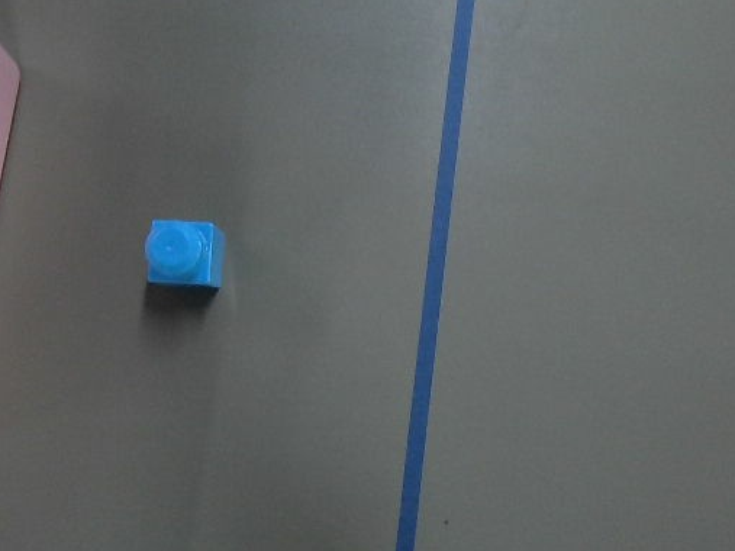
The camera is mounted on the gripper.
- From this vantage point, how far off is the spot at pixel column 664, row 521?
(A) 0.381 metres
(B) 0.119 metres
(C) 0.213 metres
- A
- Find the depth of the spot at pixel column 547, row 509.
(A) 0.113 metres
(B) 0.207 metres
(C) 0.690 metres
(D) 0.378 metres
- D
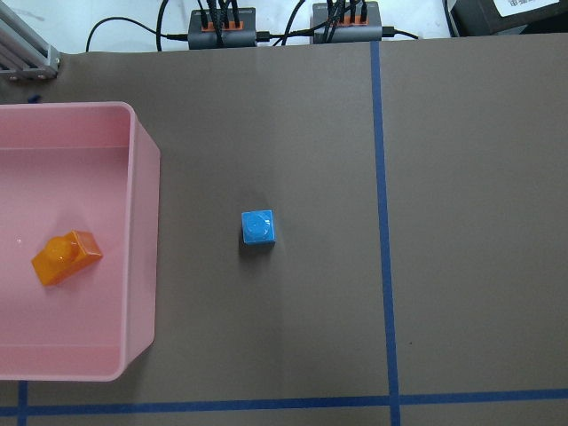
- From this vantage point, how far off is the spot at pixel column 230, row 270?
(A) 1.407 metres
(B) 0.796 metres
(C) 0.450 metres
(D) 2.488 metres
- C
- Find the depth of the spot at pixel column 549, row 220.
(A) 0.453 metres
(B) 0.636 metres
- A
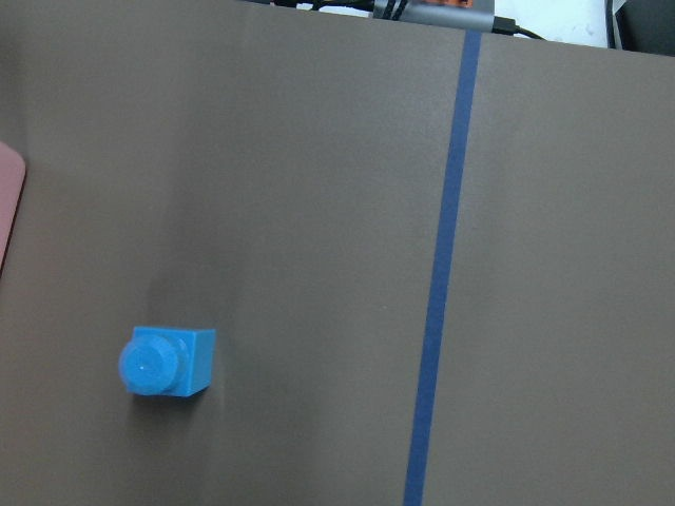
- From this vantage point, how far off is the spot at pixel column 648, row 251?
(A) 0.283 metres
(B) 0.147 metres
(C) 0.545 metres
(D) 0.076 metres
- A
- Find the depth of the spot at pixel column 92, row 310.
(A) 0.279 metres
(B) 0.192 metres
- A
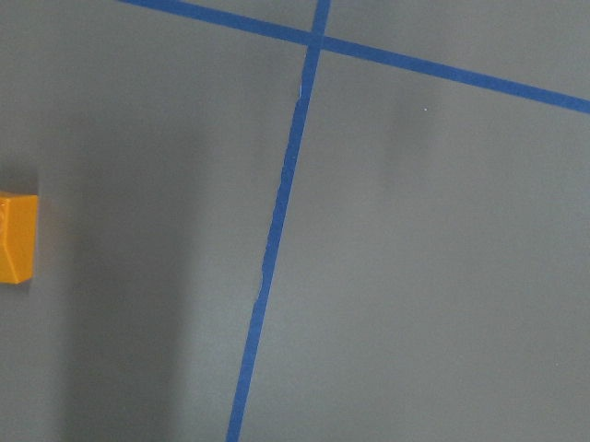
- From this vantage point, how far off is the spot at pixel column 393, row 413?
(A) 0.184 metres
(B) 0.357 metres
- B
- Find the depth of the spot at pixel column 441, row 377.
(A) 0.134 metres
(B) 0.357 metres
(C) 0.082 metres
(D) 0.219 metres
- B
